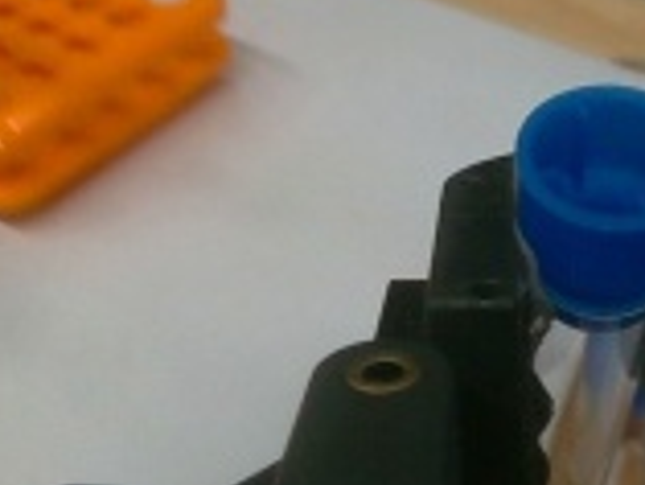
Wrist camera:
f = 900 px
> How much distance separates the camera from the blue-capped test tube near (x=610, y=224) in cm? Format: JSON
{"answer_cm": 7.4}
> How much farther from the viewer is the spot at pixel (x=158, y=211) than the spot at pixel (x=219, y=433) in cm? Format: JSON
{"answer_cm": 7.2}
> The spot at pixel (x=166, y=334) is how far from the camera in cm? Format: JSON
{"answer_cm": 32.1}
